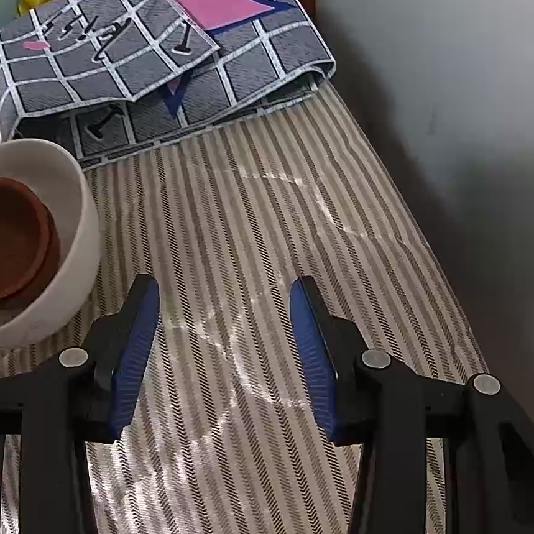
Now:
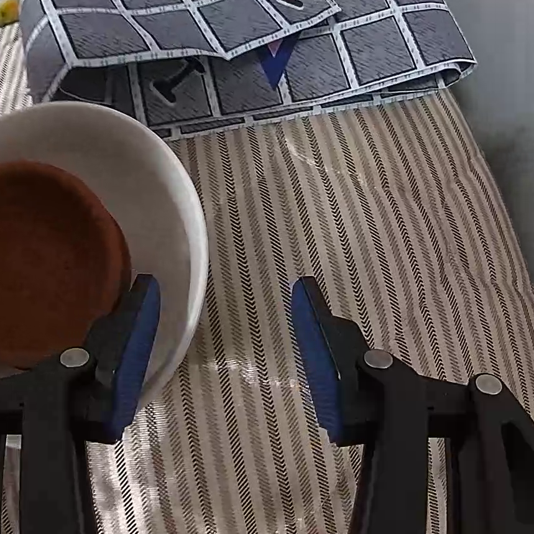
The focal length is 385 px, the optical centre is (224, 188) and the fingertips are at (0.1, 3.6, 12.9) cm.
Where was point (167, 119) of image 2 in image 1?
[97, 150]
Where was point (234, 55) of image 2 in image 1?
[138, 97]
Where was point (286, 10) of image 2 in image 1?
[178, 57]
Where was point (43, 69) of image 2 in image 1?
[7, 124]
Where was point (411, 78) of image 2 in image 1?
[277, 87]
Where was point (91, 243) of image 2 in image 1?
[45, 240]
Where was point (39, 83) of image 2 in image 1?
[5, 132]
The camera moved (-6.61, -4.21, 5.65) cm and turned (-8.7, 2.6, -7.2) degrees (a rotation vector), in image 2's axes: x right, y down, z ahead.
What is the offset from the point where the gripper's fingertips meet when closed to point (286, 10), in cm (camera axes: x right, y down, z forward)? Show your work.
Same point in image 1: (178, 57)
Lens distortion: too large to triangulate
Depth ≈ 19.5 cm
Right of the camera ≈ 3.4 cm
Down from the camera ≈ -9.9 cm
From the fingertips = (right, down, depth) - fingertips = (3.4, -9.9, 19.5) - (0.1, 3.6, 12.9) = (3.3, -13.5, 6.6) cm
Would closing now pinch that exact spot? no
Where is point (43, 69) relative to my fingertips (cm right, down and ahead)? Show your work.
Same point in image 1: (7, 124)
Lens distortion: too large to triangulate
Depth ≈ 14.9 cm
Right of the camera ≈ -7.9 cm
Down from the camera ≈ -5.2 cm
From the fingertips = (right, down, depth) - fingertips = (-7.9, -5.2, 14.9) - (0.1, 3.6, 12.9) = (-8.0, -8.8, 2.0) cm
Would closing now pinch that exact spot? no
